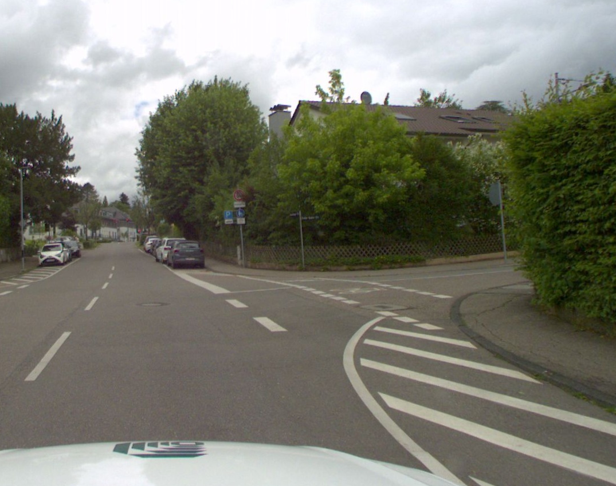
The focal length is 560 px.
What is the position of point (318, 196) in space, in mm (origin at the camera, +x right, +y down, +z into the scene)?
(194, -2046, 25455)

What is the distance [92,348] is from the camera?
697 centimetres

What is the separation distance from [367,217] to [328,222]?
13.7 ft

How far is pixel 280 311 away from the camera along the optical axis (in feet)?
36.2

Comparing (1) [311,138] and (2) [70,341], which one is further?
(1) [311,138]

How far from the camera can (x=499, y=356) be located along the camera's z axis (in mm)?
7357

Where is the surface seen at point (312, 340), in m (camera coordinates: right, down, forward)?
(-0.04, 1.34, 8.05)

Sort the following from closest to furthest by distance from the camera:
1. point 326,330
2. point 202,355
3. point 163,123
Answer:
point 202,355
point 326,330
point 163,123

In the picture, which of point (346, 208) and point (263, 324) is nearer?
point (263, 324)

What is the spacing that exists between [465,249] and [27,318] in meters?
20.4

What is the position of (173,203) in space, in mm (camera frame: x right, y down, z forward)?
(-10999, -3137, 44093)

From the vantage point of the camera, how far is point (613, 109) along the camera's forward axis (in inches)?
294

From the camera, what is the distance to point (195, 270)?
2796 cm

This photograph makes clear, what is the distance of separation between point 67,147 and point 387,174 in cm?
2657

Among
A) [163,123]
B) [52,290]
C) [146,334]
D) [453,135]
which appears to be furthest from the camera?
[163,123]

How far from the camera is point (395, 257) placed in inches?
991

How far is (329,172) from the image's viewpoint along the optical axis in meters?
24.6

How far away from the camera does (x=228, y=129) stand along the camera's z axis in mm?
42054

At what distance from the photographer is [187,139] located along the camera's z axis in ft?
141

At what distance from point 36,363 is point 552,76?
8.61m

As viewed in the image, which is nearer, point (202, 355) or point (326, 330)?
point (202, 355)

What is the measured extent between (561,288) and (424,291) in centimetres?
517

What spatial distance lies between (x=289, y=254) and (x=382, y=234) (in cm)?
417
